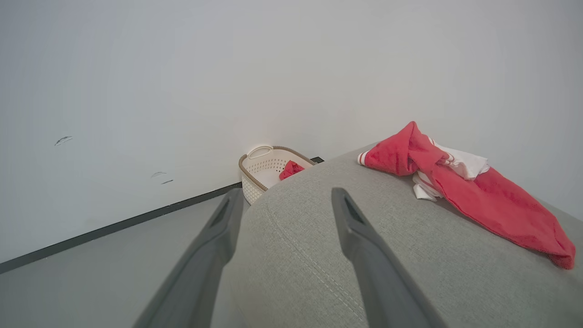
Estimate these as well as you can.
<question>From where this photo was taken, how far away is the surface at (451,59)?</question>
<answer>24.4 inches</answer>
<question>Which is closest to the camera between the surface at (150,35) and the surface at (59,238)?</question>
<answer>The surface at (150,35)</answer>
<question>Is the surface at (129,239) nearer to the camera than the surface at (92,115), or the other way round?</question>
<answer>The surface at (92,115)</answer>
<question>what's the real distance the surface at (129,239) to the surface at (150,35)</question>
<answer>19.3 inches</answer>
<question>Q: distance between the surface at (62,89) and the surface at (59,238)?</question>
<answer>14.8 inches</answer>
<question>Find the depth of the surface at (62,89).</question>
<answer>15.4 inches</answer>
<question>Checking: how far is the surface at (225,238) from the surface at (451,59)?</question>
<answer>31.7 inches</answer>
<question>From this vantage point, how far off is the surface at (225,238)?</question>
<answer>3.1 inches</answer>
